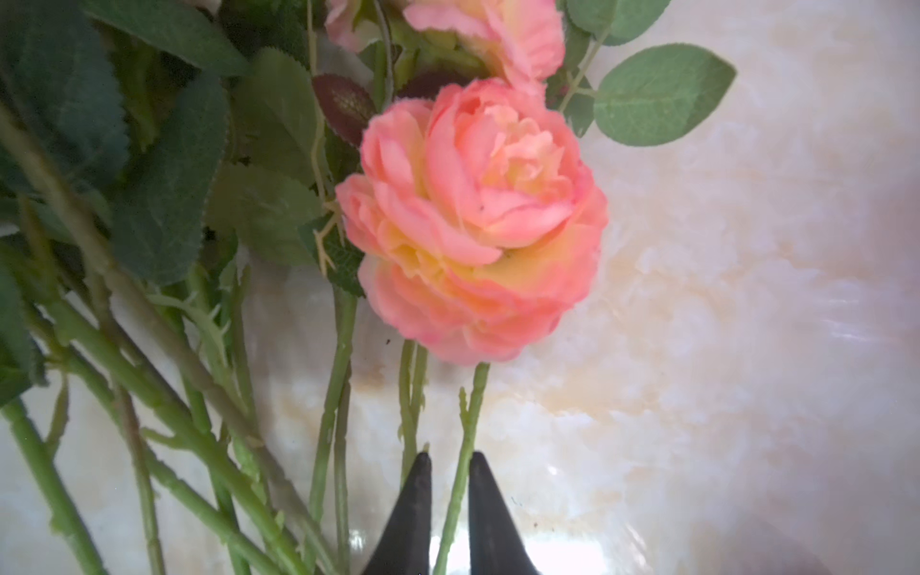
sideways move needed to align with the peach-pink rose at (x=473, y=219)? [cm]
right by 0.6 centimetres
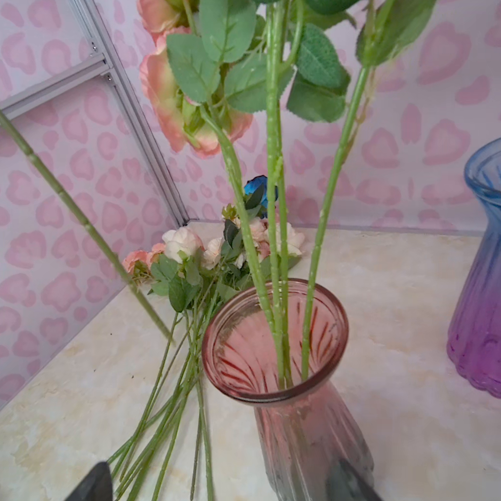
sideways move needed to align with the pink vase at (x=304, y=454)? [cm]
right by 6.8 centimetres
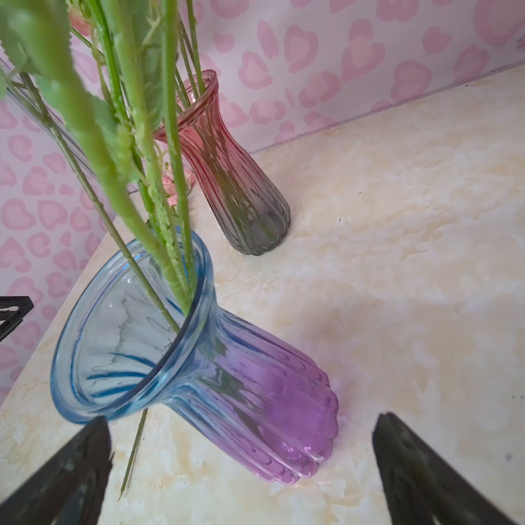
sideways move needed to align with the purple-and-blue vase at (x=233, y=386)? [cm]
left by 0.3 centimetres
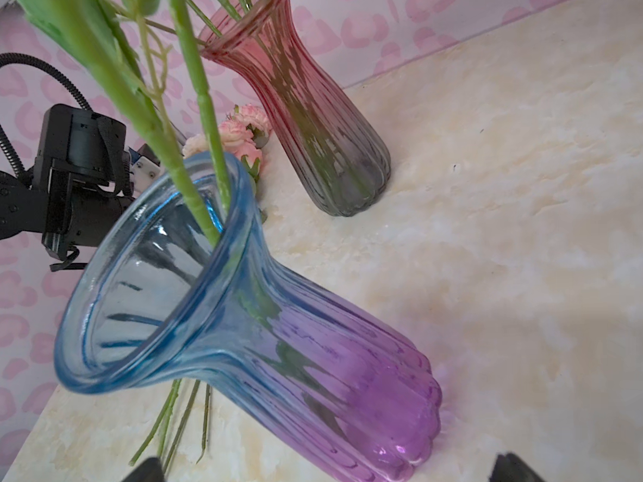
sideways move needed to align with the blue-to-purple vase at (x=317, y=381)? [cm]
left by 0.3 centimetres
